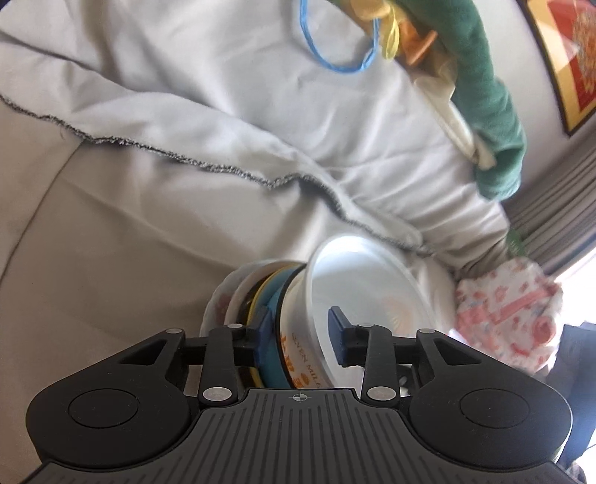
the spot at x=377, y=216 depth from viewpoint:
61.2 centimeters.
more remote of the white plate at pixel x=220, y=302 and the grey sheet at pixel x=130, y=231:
The grey sheet.
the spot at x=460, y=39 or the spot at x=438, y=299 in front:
The spot at x=460, y=39.
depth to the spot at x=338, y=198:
45.3 centimeters.
